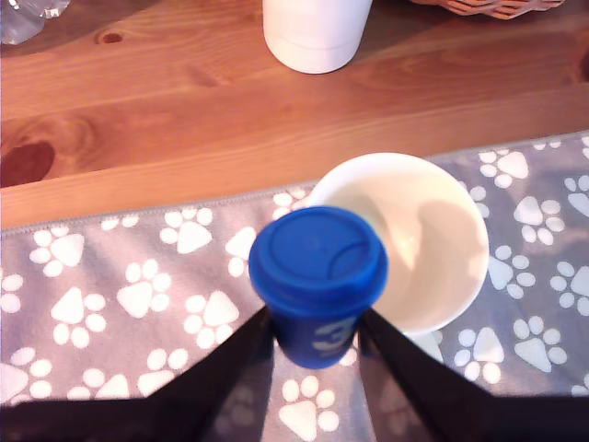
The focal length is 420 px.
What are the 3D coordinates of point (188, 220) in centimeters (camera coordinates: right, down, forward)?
(-6.8, 0.0, 26.9)

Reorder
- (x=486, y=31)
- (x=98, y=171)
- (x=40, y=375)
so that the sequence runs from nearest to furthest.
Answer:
(x=40, y=375) → (x=98, y=171) → (x=486, y=31)

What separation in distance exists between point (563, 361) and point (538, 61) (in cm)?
22.0

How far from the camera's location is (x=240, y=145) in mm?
288

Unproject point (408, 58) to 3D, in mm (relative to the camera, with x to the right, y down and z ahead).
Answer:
(86, -123, 317)

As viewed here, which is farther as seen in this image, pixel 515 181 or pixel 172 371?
pixel 515 181

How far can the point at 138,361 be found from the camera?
0.240m

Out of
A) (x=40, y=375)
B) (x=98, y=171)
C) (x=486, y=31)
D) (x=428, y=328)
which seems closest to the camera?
(x=428, y=328)

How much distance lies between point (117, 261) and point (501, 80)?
0.299 meters

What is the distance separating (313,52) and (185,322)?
0.196 m

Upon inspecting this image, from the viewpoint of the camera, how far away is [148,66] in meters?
0.304

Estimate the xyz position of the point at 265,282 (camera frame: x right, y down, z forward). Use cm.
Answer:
(-0.6, 1.4, 9.3)

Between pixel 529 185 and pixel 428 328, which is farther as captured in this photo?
pixel 529 185

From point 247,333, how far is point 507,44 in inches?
12.78

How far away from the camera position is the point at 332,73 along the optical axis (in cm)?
31.0

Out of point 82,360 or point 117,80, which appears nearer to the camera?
point 82,360

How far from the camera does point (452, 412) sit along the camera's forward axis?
6.4cm

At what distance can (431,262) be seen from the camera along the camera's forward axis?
23.4 centimetres

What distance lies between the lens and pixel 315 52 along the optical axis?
0.287 meters

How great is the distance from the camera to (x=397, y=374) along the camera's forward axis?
0.289ft

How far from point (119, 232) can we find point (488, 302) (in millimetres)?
234

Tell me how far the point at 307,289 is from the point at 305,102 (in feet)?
0.769

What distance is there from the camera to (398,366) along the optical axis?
9.1cm
